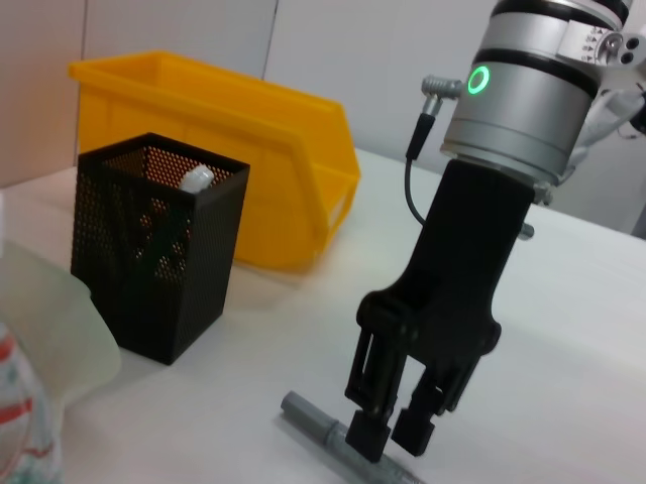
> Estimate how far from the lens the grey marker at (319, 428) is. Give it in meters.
0.33 meters
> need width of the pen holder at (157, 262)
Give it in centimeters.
9 centimeters
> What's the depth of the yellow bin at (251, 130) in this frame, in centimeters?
44 centimeters
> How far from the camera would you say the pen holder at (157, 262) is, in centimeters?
34 centimeters
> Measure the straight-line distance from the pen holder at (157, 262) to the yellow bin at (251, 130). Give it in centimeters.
14 centimeters
